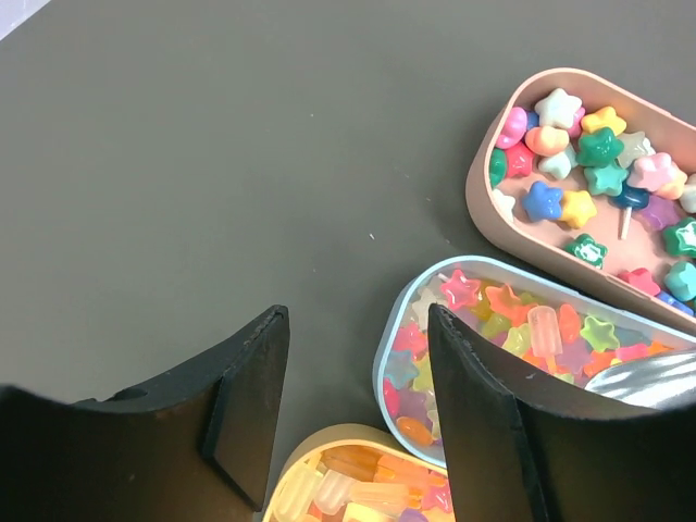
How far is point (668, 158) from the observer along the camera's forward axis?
23.5 centimetres

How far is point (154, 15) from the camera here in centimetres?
26.2

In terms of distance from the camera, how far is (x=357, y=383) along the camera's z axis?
9.45 inches

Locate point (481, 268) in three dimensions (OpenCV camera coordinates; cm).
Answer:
(6.7, 0.3, 22.4)

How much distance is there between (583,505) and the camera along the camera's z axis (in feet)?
0.171

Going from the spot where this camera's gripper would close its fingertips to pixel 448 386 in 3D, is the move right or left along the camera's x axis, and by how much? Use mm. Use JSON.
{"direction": "right", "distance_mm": 24}

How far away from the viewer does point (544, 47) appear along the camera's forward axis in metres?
0.277

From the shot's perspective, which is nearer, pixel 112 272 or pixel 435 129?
pixel 112 272

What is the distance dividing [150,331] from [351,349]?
11.3 cm

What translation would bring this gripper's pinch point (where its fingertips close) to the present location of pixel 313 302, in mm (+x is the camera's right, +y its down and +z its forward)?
(-24, 4, 95)

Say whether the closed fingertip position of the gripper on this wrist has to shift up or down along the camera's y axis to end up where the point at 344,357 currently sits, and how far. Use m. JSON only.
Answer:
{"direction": "down", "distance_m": 0.035}

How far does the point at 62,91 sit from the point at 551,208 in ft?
0.972

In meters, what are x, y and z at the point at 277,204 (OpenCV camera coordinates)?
(-0.045, -0.033, 0.251)

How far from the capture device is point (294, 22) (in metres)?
0.268

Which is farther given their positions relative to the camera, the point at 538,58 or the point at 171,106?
the point at 538,58

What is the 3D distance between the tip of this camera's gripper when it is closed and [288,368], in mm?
105

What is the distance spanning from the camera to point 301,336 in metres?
0.241

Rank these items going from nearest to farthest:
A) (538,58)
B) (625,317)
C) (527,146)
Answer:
(625,317), (527,146), (538,58)

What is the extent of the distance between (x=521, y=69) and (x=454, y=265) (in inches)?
5.88

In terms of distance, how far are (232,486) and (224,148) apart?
0.685 ft

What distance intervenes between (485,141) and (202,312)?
188mm

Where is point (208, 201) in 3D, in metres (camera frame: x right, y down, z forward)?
(-0.085, -0.035, 0.248)

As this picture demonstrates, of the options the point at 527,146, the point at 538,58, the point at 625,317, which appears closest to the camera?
the point at 625,317

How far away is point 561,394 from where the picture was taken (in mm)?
72

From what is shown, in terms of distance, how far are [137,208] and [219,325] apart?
0.084 meters

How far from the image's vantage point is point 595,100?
0.784 feet
